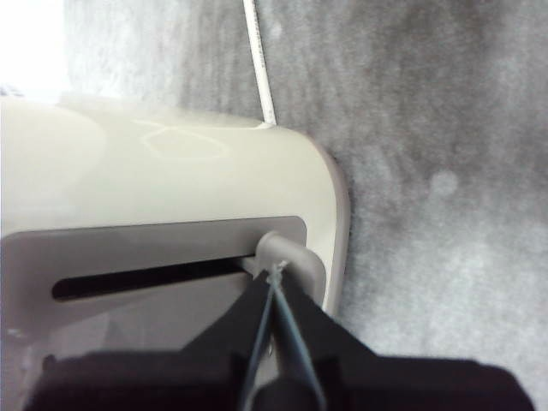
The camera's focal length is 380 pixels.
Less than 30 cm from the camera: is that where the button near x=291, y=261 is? Yep
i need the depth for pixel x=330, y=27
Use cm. From the viewpoint of this photo, pixel x=330, y=27 is 18.3 cm away.
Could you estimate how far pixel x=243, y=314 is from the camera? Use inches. Measured from the camera, pixel x=243, y=314 is 3.8 in away.
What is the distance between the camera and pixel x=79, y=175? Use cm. The depth of pixel x=79, y=175 is 10.9 cm.
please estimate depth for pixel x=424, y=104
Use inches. Pixel x=424, y=104 sits 6.0 in from the camera.
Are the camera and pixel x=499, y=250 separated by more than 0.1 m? Yep
